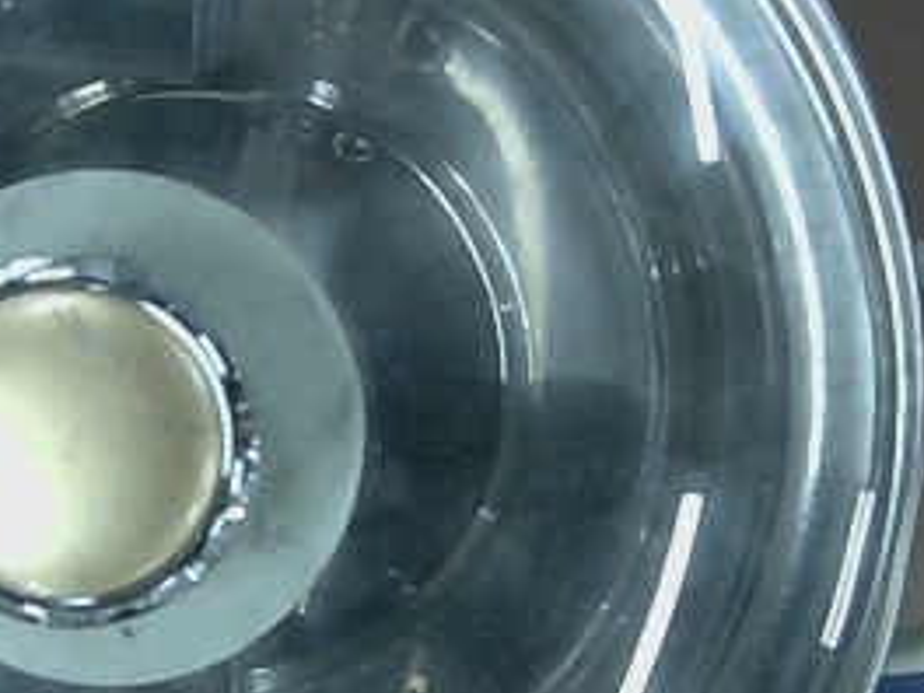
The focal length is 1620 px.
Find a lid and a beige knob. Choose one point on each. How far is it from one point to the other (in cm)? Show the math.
Lid: pixel (134, 344), depth ≈ 19.1 cm
Beige knob: pixel (64, 421), depth ≈ 19.0 cm
Offset across the image ≈ 1.2 cm
Depth offset = 19.1 − 19.0 = 0.1 cm
Distance = √(offset across the image² + depth offset²) = √(1.2² + 0.1²) = 1.2 cm
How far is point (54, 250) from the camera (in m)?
0.211
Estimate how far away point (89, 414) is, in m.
0.190
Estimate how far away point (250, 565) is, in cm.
21.3
